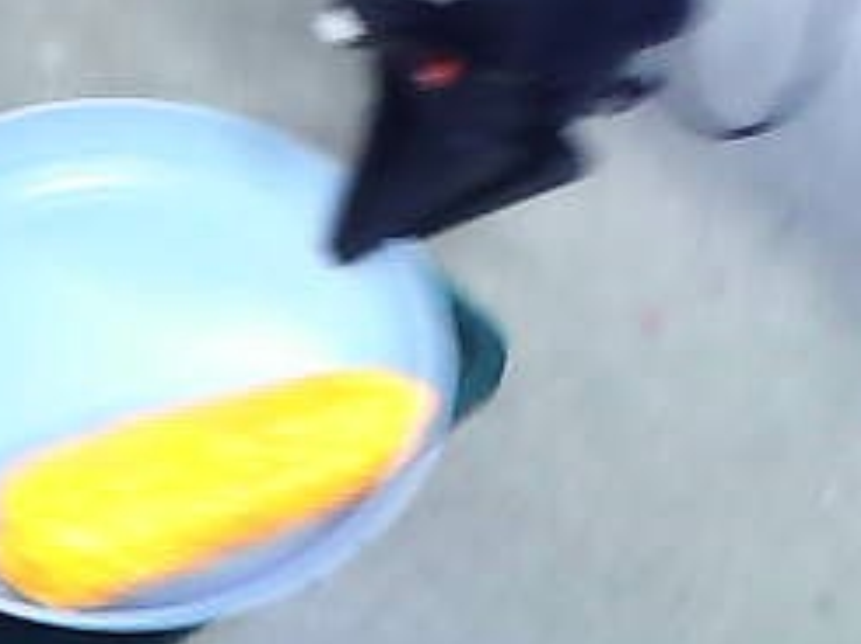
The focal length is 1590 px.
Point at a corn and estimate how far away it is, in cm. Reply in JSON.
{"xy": [106, 512], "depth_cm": 49.0}
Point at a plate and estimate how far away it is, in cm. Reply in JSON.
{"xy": [61, 267], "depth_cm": 59.4}
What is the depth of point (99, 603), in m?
0.497
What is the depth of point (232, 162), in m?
0.610
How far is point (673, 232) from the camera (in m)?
0.664
